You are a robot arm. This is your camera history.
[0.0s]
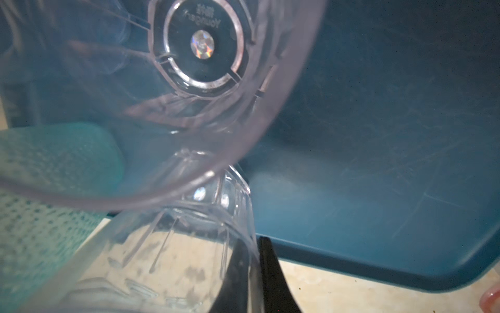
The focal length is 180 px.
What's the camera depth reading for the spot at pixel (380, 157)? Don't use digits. one hundred twenty-eight millimetres
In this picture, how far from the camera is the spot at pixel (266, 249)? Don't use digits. eighty-three millimetres
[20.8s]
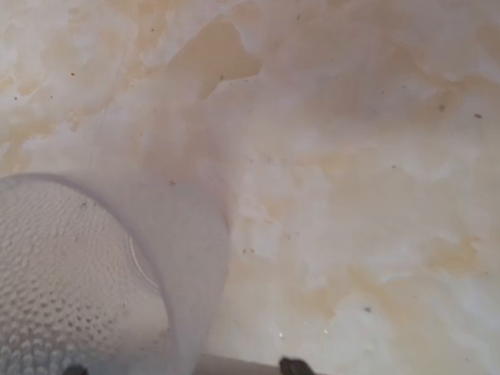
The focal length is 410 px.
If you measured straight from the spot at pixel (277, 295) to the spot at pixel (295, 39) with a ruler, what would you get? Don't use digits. one hundred four millimetres
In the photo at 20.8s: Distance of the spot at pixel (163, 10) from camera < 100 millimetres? no
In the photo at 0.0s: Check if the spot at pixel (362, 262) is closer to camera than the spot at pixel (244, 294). no
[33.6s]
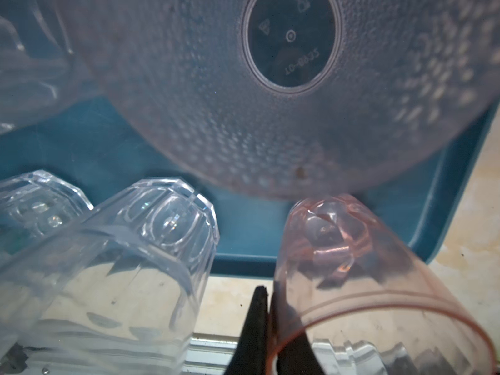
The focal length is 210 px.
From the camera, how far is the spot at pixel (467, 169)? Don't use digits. one hundred three millimetres
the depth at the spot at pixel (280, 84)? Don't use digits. one hundred ten millimetres
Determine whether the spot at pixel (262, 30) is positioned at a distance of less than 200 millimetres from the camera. yes
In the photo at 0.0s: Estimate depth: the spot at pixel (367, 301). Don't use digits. one hundred eighty-four millimetres
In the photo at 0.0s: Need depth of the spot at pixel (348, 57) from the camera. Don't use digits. one hundred eight millimetres
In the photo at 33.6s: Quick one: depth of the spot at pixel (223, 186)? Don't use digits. one hundred thirty-three millimetres
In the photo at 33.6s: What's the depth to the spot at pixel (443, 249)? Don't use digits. one hundred thirty-five millimetres
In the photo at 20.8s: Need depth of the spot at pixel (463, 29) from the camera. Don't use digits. one hundred sixty-eight millimetres
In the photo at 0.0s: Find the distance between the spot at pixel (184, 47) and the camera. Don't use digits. one hundred nine millimetres
